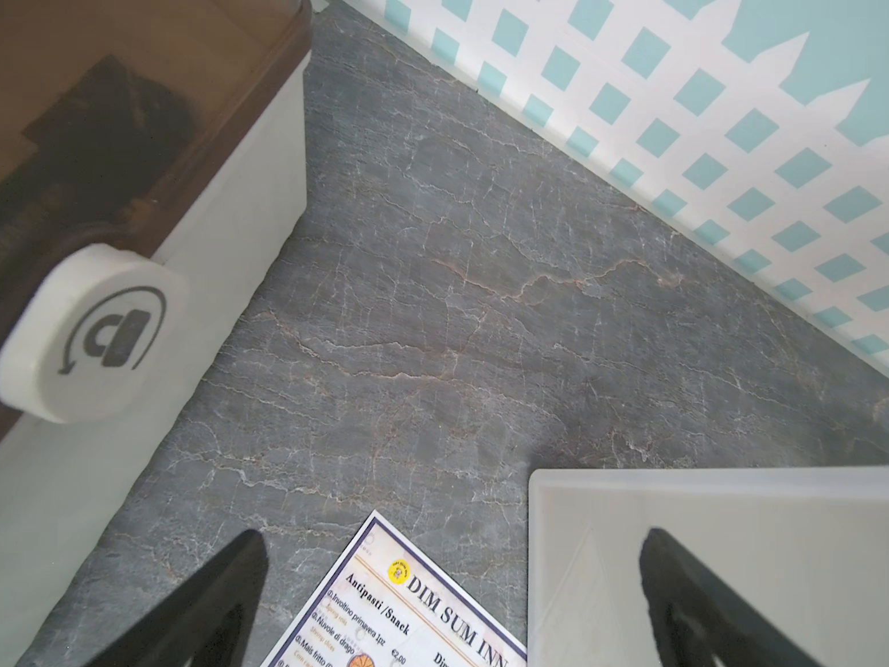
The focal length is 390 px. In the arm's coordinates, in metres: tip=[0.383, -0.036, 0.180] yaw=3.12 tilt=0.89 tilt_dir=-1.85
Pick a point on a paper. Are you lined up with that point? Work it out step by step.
Paper: pixel (389, 627)
Spot straight below the gripper: (368, 519)
Gap right in the image ≈ 0.017 m
Gap up in the image ≈ -0.055 m
Image right, in the arm's axes = (cos(yaw), sin(yaw)) = (cos(3.12), sin(3.12)) = (-1.000, 0.022)
Image up, in the arm's axes = (-sin(yaw), cos(yaw)) = (-0.022, -1.000)
Move = gap right × image right + gap up × image up = 0.017 × (-1.000, 0.022) + (-0.055) × (-0.022, -1.000) = (-0.016, 0.055) m
New position = tip + move = (0.383, -0.036) + (-0.016, 0.055) = (0.367, 0.019) m
Length of the move = √((-0.016)² + 0.055²) = 0.057 m
Lined up (within 0.02 m)? 0.057 ≥ 0.02, so no
